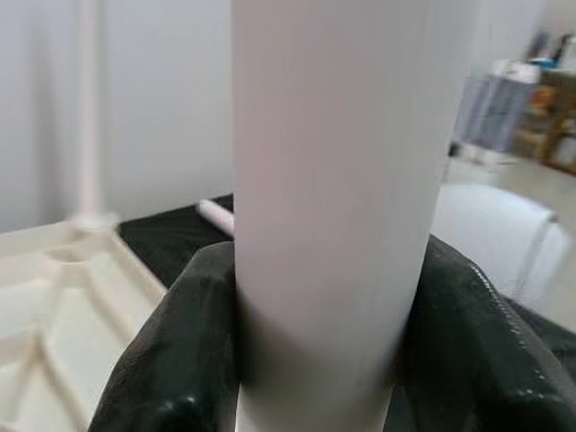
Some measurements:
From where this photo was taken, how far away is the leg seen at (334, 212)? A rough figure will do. 6 centimetres.
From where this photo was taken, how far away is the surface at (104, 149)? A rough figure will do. 48 centimetres.
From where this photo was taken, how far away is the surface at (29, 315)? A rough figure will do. 41 centimetres.
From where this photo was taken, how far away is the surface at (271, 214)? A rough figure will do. 6 centimetres.
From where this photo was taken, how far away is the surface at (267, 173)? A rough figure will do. 6 centimetres.
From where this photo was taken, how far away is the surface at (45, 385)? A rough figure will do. 35 centimetres.
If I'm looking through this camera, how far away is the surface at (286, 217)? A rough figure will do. 6 centimetres.
